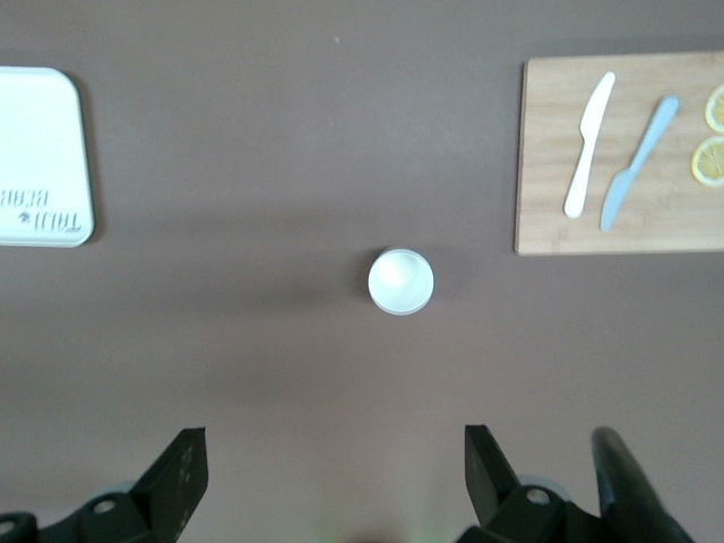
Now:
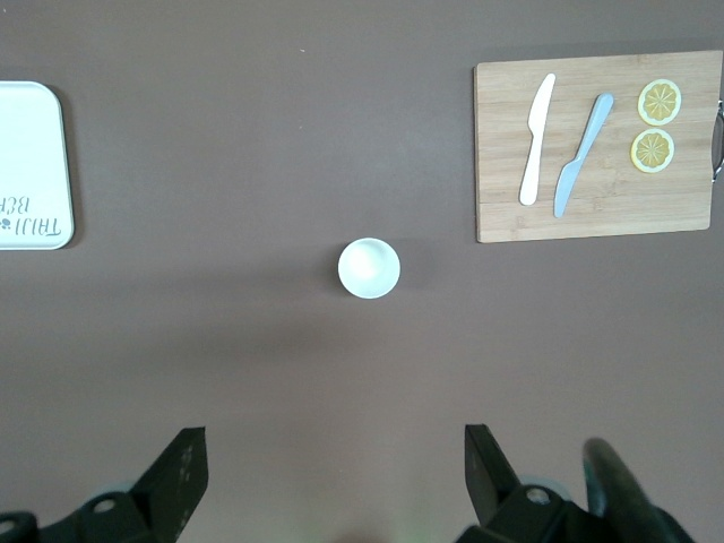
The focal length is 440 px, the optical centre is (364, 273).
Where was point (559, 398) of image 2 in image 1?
[588, 415]
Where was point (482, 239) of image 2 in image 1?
[520, 250]
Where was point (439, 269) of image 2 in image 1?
[472, 280]
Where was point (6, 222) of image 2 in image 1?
[25, 215]
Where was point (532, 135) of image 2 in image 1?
[583, 140]
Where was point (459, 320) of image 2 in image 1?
[490, 332]
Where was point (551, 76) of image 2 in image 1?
[610, 75]
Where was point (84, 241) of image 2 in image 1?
[104, 238]
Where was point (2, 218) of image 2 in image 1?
[22, 212]
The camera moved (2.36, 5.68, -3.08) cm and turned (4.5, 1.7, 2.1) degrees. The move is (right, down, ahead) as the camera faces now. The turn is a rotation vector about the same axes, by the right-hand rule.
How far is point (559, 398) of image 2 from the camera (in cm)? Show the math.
In image 1: (588, 415)
Lens distortion: small
Without the rotation = (588, 415) rotated by (-4.5, -1.7, -2.1) degrees = (584, 443)
Shift in y = 443 - 398 = 45 px
Pixels from centre = 443 - 273 = 170 px
Depth = (focal length · move down - pixels from centre · move ahead) / shift = (440 · 5.68 - 170 · (-3.08)) / 45 = (2499.2 - (-523.6)) / 45 = 3022.8 / 45 = 67.2 cm
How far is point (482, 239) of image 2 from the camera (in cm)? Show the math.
In image 1: (520, 250)
Lens distortion: small
Without the rotation = (520, 250) rotated by (-4.5, -1.7, -2.1) degrees = (505, 279)
Shift in y = 279 - 239 = 40 px
Pixels from centre = 279 - 273 = 6 px
Depth = (focal length · move down - pixels from centre · move ahead) / shift = (440 · 5.68 - 6 · (-3.08)) / 40 = (2499.2 - (-18.48)) / 40 = 2517.68 / 40 = 62.9 cm
